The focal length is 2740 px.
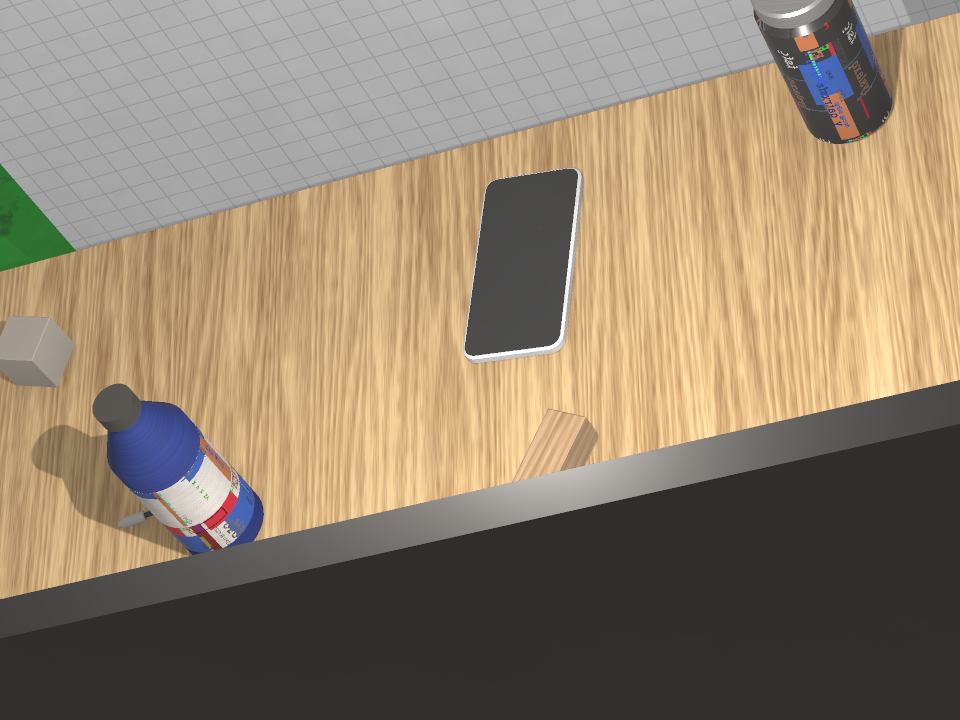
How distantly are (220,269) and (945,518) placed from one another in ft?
3.470

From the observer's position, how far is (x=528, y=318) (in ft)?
6.335

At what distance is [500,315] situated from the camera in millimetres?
1942

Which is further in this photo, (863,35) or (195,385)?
(195,385)

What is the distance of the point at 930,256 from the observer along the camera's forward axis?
1.836m

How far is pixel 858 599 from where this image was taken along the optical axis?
1162mm

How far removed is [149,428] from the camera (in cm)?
183.2

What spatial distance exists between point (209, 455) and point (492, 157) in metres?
0.335

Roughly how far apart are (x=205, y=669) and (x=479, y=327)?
76.4 centimetres

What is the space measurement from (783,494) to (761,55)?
138.8cm

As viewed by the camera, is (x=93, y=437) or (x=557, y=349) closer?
(x=557, y=349)

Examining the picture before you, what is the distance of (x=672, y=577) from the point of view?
3.759ft

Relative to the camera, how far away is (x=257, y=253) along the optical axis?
6.823ft

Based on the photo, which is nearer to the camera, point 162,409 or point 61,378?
point 162,409

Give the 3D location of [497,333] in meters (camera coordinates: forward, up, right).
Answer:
(1.934, 0.019, 0.012)

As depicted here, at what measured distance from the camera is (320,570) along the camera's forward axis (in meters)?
1.139

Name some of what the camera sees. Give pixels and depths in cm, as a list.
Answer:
- cube (34,351): 205.9 cm
- plug (134,519): 197.3 cm

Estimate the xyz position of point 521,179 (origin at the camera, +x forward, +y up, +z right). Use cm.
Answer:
(200.5, 13.2, 3.0)
